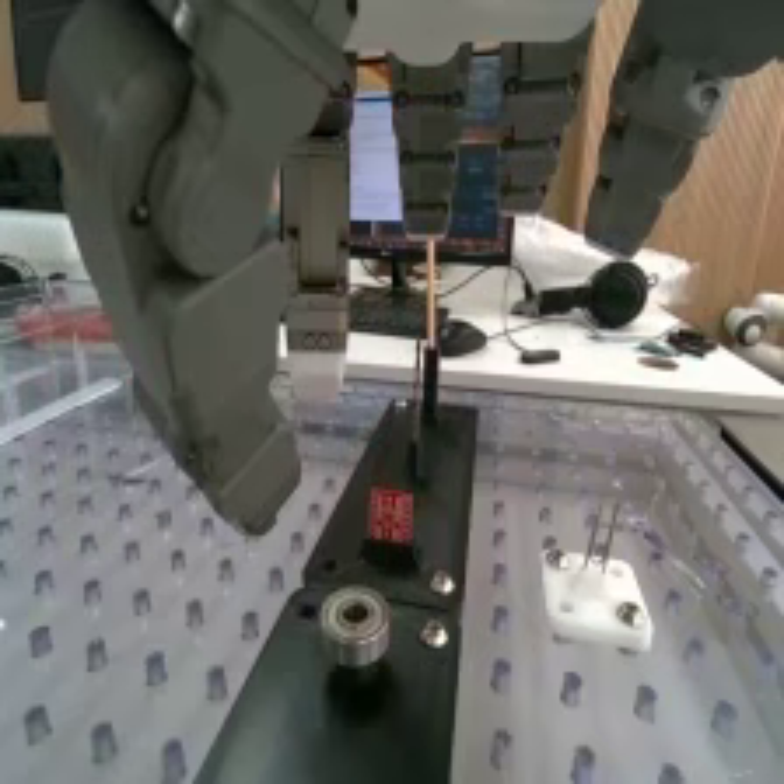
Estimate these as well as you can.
How wide do my fingers need to spread to hold the bearing at (355, 628)? (Unit: metres) 0.020m
What depth would a depth sensor at the camera report for the bearing at (355, 628)? (Unit: metres) 0.154m
